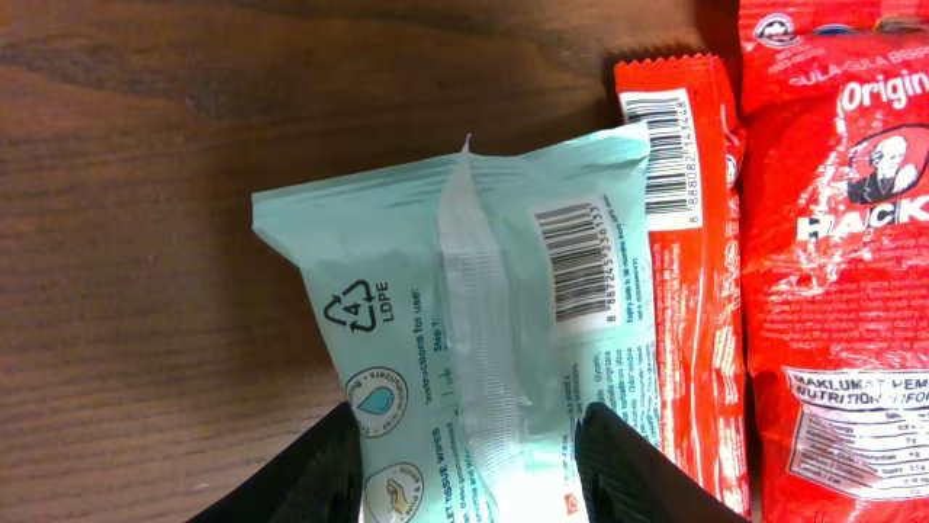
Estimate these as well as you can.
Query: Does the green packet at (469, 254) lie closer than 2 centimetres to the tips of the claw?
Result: No
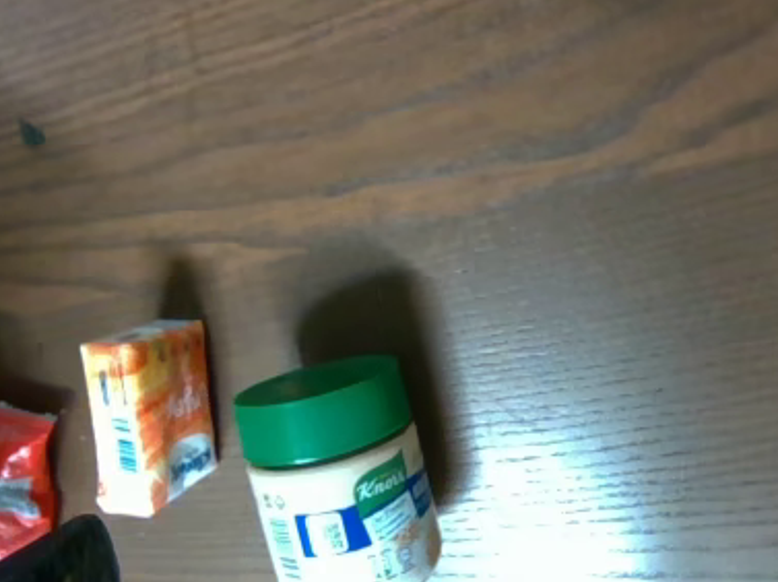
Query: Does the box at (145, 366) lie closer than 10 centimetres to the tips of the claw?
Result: No
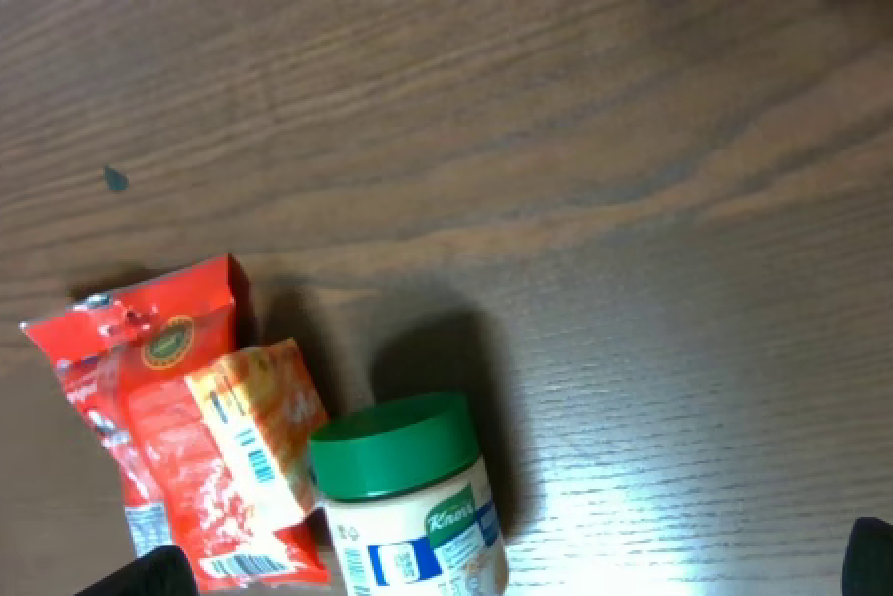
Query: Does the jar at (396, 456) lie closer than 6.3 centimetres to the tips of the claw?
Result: No
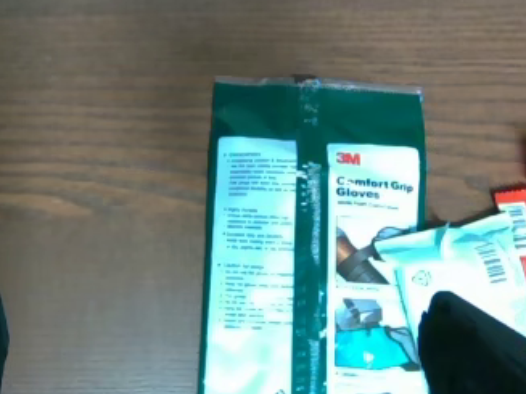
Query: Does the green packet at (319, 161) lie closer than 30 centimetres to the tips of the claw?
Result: Yes
